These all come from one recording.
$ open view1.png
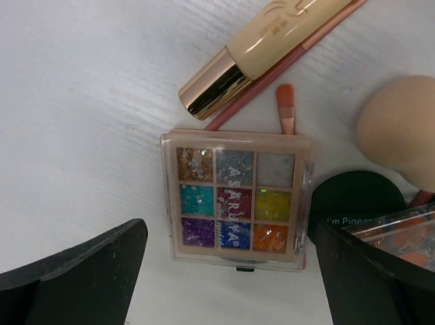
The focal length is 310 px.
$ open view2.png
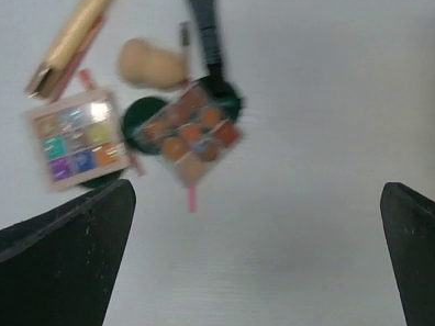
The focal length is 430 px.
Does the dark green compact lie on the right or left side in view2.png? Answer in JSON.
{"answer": "left"}
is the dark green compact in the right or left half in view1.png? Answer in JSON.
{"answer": "right"}
